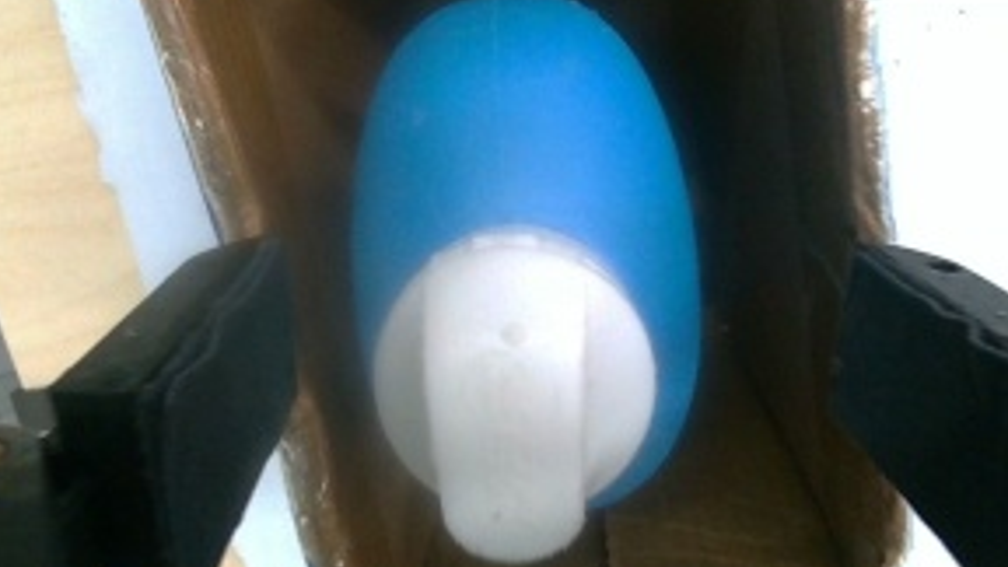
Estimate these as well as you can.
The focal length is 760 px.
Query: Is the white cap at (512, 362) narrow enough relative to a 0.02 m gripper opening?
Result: No
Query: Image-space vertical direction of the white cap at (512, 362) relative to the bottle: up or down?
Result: down
